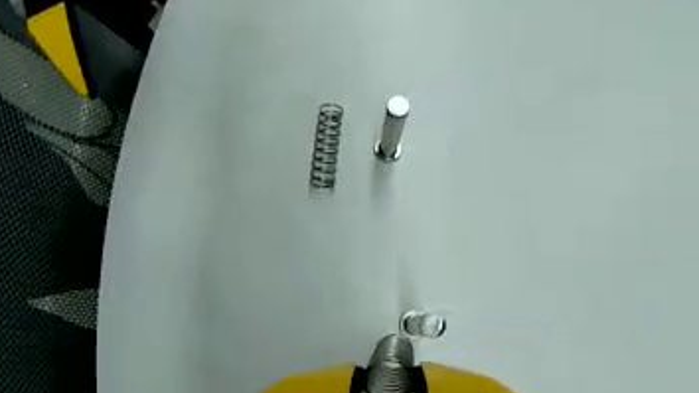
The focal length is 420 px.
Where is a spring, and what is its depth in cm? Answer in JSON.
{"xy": [324, 166], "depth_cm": 25.2}
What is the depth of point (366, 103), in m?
0.275
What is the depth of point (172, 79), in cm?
27.0
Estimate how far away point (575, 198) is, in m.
0.266
